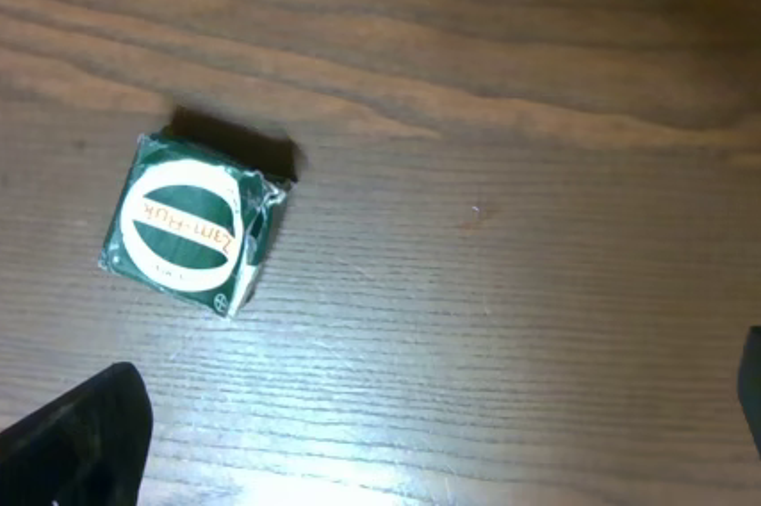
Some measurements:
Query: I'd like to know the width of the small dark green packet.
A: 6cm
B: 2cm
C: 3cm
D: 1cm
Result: A
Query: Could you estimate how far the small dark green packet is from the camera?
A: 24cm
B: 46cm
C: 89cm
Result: A
